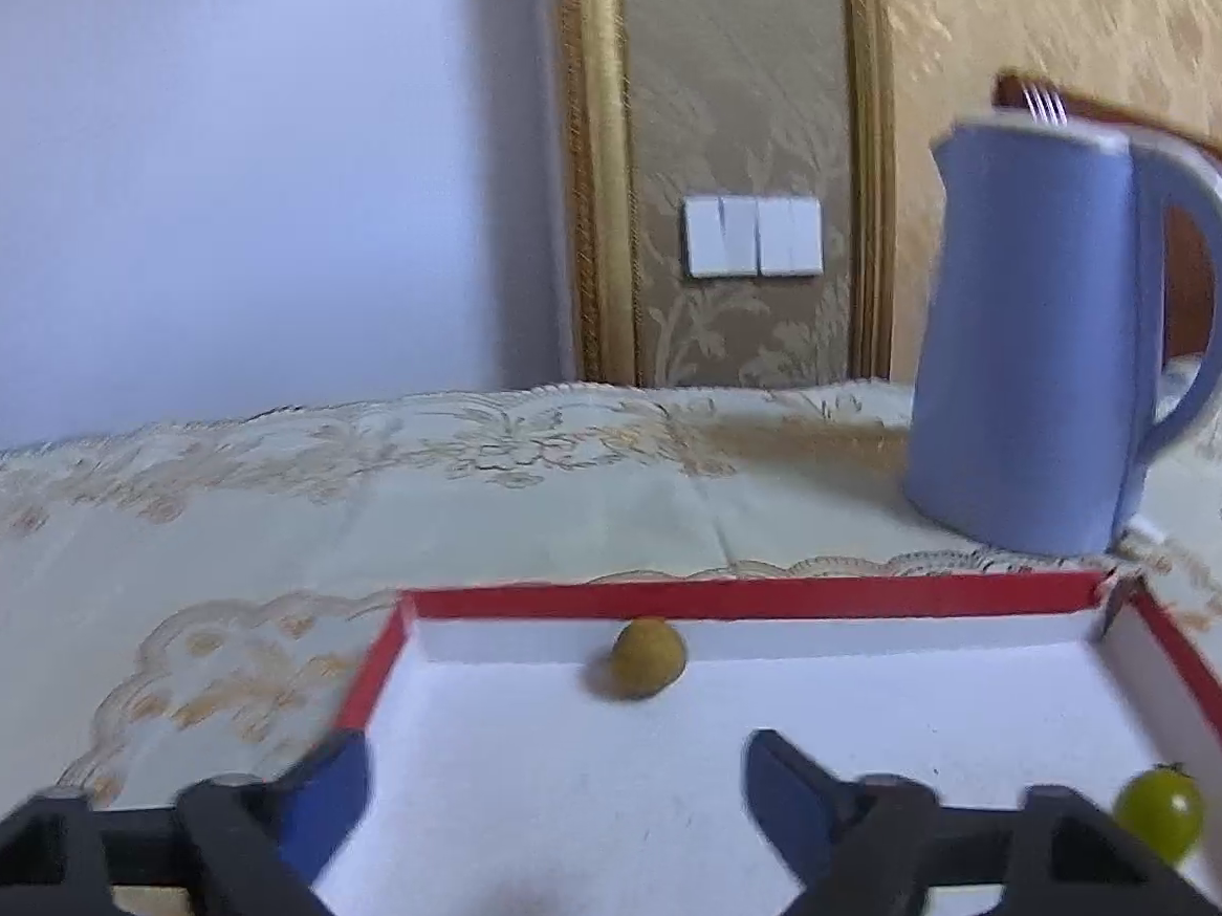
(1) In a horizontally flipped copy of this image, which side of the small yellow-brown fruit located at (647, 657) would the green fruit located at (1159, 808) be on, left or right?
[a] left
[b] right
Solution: [a] left
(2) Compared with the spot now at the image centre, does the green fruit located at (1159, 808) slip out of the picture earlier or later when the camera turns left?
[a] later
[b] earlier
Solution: [b] earlier
